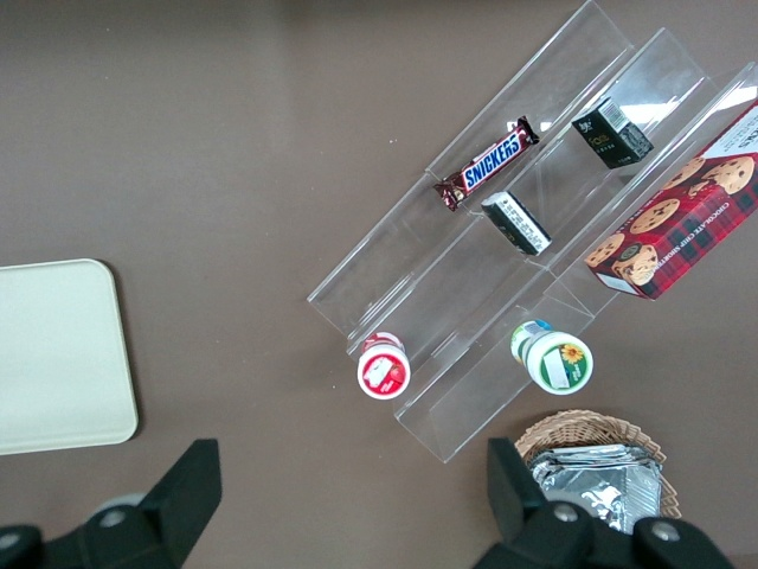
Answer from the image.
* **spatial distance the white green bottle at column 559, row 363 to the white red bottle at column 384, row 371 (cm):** 15
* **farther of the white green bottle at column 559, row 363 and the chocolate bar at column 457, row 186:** chocolate bar
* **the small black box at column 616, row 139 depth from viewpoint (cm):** 45
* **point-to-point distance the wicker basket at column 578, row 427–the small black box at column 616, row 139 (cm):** 37
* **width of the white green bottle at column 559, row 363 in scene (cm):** 5
